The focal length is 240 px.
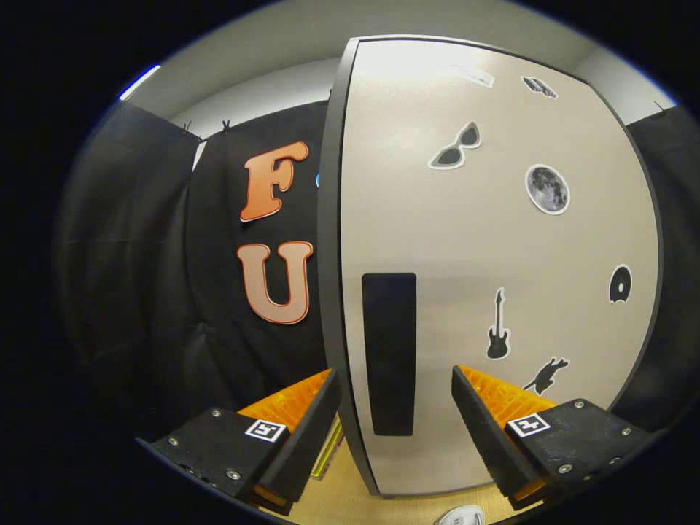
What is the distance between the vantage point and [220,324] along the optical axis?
822 millimetres

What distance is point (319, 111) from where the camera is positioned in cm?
78.3

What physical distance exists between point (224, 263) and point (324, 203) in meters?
0.768

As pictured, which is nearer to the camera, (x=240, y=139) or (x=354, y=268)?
(x=354, y=268)

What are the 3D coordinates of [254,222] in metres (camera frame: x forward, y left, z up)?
(0.795, 0.343, 0.164)

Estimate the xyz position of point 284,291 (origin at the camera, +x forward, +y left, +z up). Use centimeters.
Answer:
(75.5, 21.7, -10.4)

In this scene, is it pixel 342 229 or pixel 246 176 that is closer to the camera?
pixel 342 229

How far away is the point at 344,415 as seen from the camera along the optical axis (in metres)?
0.213

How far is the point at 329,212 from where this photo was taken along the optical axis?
208 mm

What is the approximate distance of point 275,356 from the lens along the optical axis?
0.775 m

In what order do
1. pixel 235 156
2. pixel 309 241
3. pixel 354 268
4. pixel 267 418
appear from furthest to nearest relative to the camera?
pixel 235 156 > pixel 309 241 > pixel 354 268 > pixel 267 418

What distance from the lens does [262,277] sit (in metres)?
0.778

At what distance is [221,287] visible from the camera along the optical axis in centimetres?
82.6

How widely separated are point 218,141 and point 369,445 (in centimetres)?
135.9

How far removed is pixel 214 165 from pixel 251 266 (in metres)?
0.607

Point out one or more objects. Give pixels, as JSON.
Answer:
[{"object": "dark rectangular vertical handle", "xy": [390, 354]}, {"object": "small black animal sticker", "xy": [546, 375]}, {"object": "dark disc sticker", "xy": [621, 284]}]

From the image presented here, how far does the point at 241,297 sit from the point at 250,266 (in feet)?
0.448

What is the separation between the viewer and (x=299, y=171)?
0.765 metres
